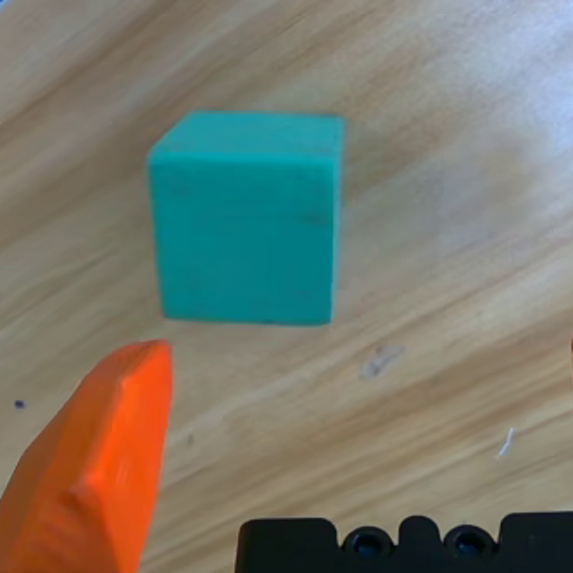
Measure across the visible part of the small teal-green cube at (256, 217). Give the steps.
True span ≈ 4.0 cm
Edges: (154, 214), (338, 220)
Span in the image = √((338 − 154)² + (220 − 214)²) = 184 px
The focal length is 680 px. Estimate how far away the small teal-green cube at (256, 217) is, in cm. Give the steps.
Distance = focal length × true span ÷ span in the image = 680 × 4.0 ÷ 184 = 14.8 cm
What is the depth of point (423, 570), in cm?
7.2
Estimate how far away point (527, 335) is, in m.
0.204
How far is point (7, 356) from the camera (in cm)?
21.8
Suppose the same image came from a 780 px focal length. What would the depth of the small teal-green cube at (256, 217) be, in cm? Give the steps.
Distance = focal length × true span ÷ span in the image = 780 × 4.0 ÷ 184 = 17.0 cm
